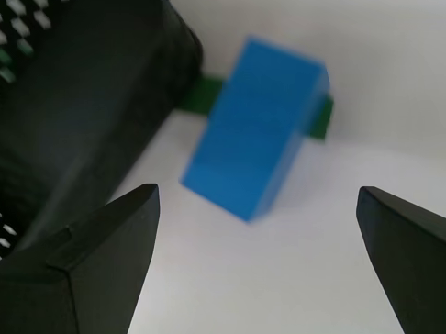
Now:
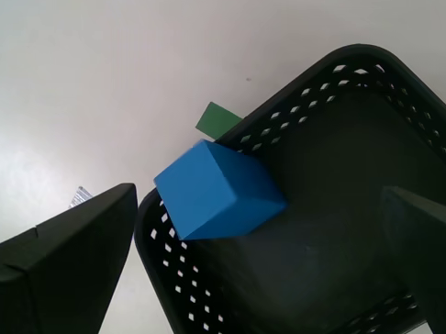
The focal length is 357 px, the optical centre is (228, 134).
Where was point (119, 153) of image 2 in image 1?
out of view
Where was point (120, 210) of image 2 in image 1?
on the gripper
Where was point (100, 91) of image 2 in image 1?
out of view
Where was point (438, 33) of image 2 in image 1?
out of view
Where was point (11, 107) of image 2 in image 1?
out of view
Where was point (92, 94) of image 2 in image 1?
out of view
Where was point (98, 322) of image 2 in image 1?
on the gripper
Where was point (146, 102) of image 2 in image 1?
out of view
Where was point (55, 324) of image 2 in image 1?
on the gripper
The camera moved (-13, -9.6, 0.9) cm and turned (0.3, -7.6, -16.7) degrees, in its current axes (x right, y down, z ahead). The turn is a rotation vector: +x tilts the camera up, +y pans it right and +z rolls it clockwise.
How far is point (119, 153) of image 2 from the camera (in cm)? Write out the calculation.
Same point in image 1: out of view, so can't triangulate
Depth by eye ≈ 32.5 cm
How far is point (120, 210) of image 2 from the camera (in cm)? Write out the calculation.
Same point in image 1: it moves with the camera, so can't triangulate
Depth by eye ≈ 9.2 cm
